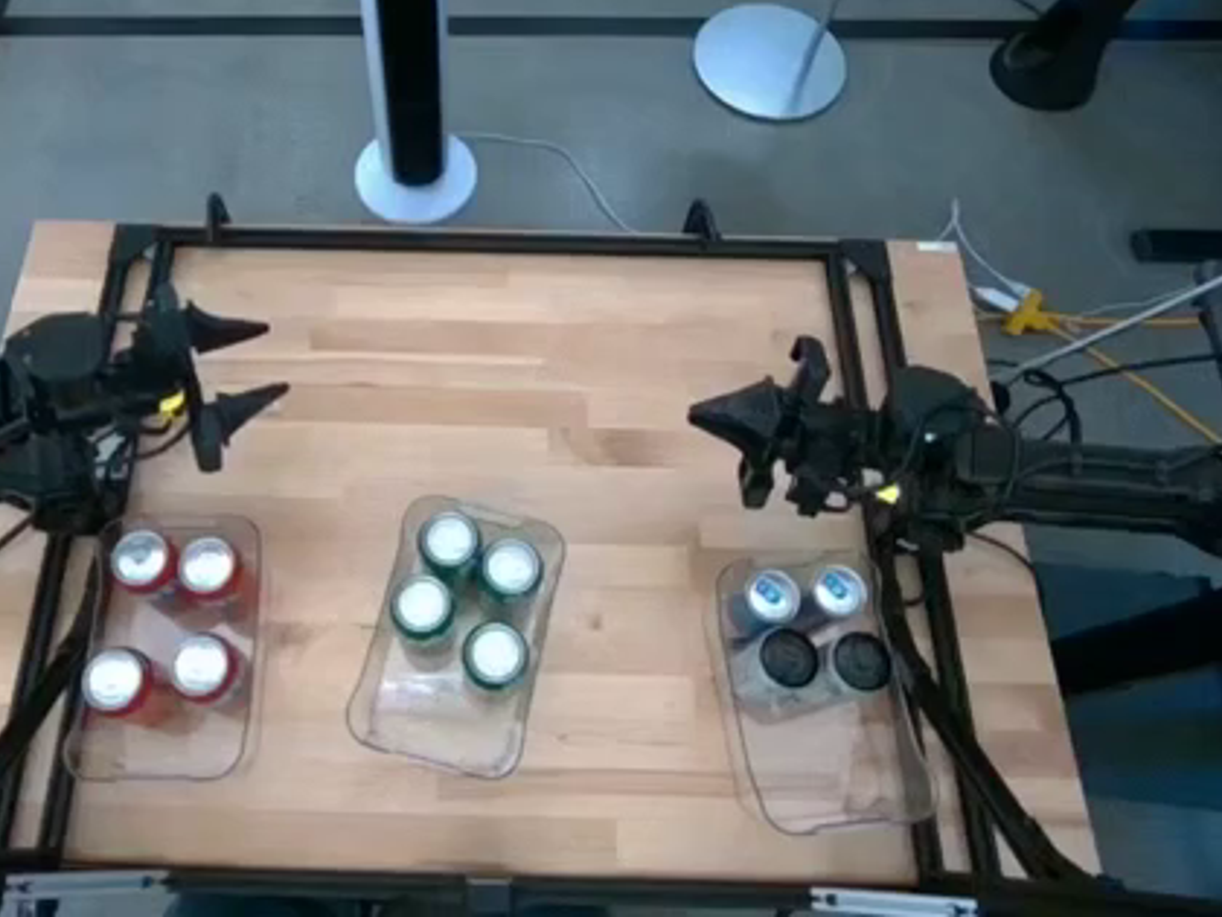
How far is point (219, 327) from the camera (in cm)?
87.8
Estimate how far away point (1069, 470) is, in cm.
80.3
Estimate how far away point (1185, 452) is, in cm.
77.7
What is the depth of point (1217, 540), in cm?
78.7
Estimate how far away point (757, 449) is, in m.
0.85
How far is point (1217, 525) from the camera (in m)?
0.78
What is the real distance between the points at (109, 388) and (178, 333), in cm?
8.3
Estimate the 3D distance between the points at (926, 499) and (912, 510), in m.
0.02
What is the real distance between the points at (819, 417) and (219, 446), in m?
0.53
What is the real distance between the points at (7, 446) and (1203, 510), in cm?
101.3
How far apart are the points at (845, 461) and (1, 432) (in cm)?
73.3
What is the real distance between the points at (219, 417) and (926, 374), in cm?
60.8
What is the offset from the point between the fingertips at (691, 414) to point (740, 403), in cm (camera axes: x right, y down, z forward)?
4.4, -1.1, -0.6
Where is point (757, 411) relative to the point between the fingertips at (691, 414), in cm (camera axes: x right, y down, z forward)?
5.5, -0.3, -2.3
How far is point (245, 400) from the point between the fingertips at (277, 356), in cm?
6.4
